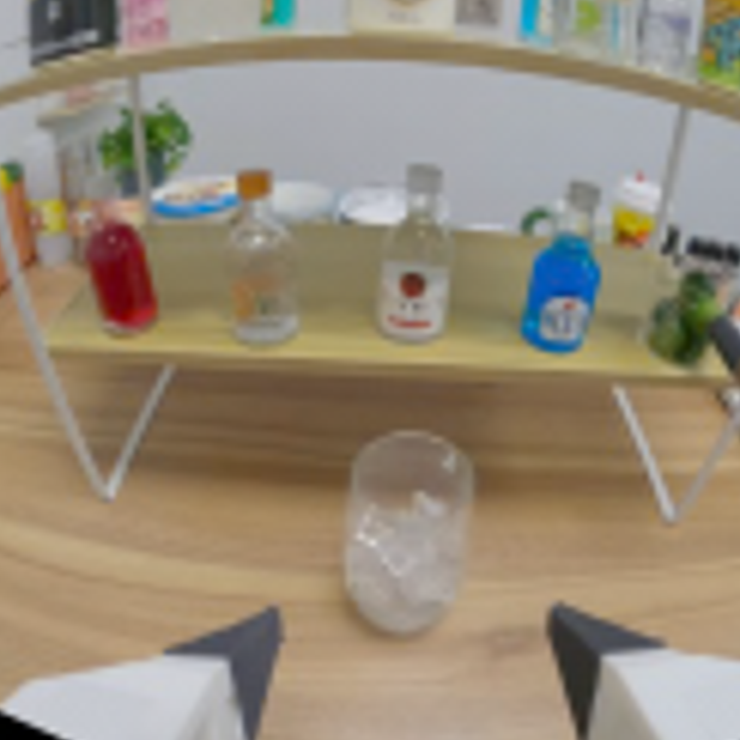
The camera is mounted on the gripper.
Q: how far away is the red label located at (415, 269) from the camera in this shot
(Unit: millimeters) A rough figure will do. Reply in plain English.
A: Its depth is about 274 millimetres.
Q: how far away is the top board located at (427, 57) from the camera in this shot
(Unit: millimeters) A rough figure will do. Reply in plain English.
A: Its depth is about 193 millimetres.
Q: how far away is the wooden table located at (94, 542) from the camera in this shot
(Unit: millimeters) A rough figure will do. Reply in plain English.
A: Its depth is about 364 millimetres.
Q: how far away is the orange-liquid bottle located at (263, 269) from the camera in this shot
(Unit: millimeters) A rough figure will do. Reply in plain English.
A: Its depth is about 270 millimetres.
